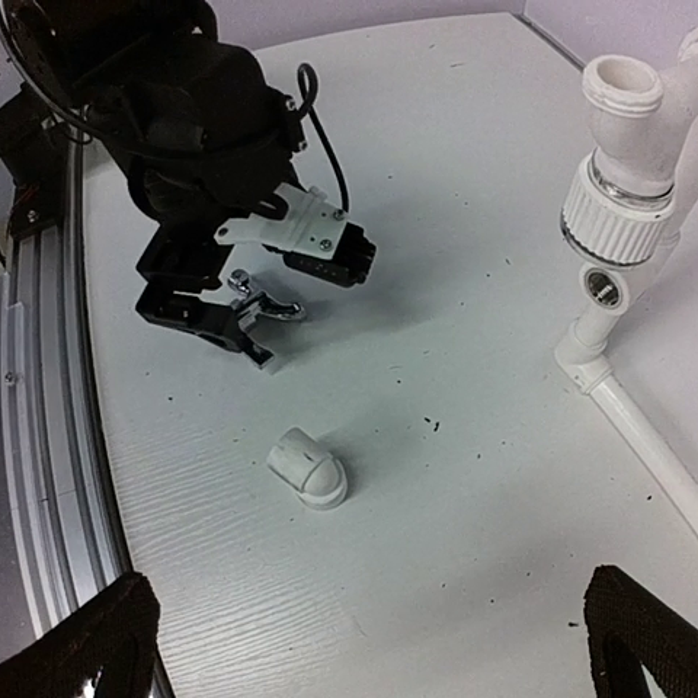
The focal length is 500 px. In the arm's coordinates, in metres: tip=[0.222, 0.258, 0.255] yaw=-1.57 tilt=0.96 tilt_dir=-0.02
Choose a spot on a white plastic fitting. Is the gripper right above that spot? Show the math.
White plastic fitting: at (300, 461)
Going straight down, the gripper lands at: (363, 599)
Error right in the picture: about -0.041 m
Error up in the picture: about 0.086 m
Picture right, in the arm's axes = (cos(yaw), sin(yaw)) = (cos(-1.57), sin(-1.57)) = (0.001, -1.000)
Picture up, in the arm's axes = (-sin(yaw), cos(yaw)) = (1.000, 0.001)
Move = error right * picture right + error up * picture up = -0.041 * (0.001, -1.000) + 0.086 * (1.000, 0.001) = (0.086, 0.041) m
New position = tip + move = (0.222, 0.258) + (0.086, 0.041) = (0.308, 0.299) m
Distance to move = sqrt(0.086^2 + 0.041^2) = 0.095 m
Lined up (within 0.02 m)? 0.095 >= 0.02, so no
